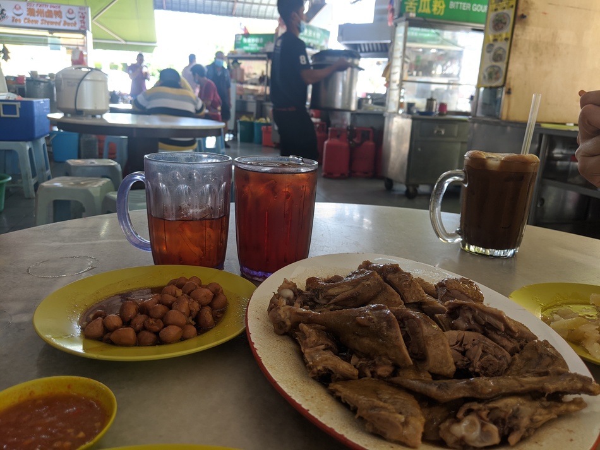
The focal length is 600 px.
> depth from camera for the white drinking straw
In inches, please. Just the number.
30.1
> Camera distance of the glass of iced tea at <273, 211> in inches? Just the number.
25.3
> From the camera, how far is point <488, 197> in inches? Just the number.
30.0
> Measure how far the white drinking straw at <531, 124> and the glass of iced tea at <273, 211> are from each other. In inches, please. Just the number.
14.4
